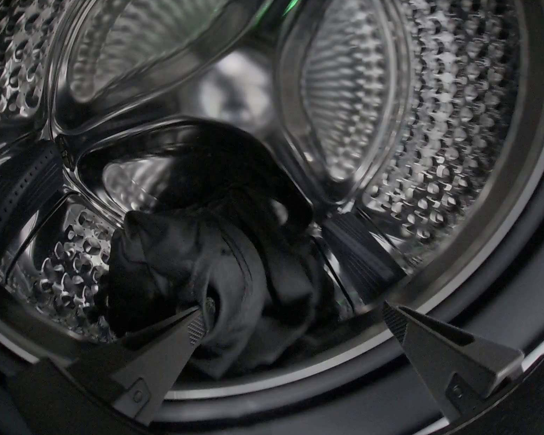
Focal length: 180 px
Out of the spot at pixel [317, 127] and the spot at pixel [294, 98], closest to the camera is the spot at pixel [294, 98].
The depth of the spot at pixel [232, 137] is 20.3 centimeters.
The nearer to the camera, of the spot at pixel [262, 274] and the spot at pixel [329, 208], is the spot at pixel [262, 274].
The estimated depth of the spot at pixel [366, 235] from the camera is 24.3 centimeters.
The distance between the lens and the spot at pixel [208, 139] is 20.1 centimeters.
